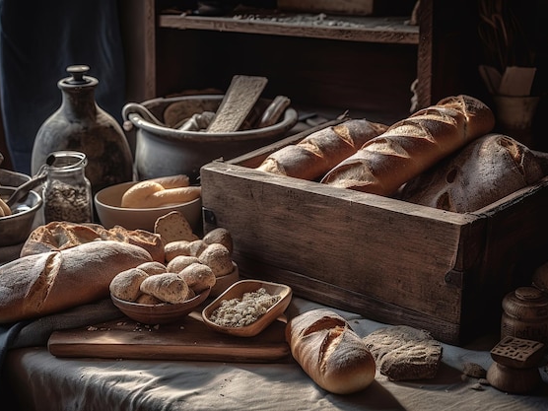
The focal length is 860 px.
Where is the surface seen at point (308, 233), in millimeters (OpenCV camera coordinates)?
(60, 48, 1506)

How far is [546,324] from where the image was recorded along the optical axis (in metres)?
1.31

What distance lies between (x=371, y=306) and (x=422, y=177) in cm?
28

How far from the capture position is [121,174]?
1.97 m

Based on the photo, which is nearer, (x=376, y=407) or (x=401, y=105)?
(x=376, y=407)

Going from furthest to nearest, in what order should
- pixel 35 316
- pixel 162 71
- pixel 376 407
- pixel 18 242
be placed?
pixel 162 71, pixel 18 242, pixel 35 316, pixel 376 407

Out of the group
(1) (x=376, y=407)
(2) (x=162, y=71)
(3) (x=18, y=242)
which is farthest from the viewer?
(2) (x=162, y=71)

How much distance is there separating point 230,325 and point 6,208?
59 cm

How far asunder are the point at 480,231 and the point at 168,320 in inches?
20.2

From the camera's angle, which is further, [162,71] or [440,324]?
[162,71]

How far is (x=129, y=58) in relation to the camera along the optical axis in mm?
2380

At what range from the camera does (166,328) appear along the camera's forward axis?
138 cm

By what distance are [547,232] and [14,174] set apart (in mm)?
1123

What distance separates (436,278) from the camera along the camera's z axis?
1350 millimetres

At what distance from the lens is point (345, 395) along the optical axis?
1.19m

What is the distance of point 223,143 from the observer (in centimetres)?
181

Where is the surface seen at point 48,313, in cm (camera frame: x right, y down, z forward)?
(-36, 18, 138)

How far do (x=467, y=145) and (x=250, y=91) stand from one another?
663 mm

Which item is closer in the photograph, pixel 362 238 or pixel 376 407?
pixel 376 407

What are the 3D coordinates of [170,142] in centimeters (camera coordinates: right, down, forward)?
(-23, -14, 186)

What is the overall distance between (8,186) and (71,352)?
64cm

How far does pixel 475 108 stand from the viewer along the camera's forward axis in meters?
1.59

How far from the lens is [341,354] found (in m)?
1.19
